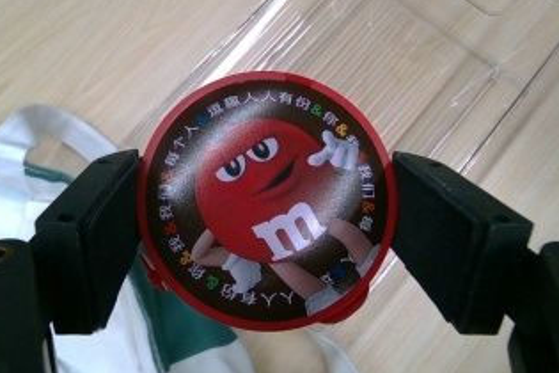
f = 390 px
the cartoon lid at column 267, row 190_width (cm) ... 5.8
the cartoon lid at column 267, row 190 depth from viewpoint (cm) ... 8.3
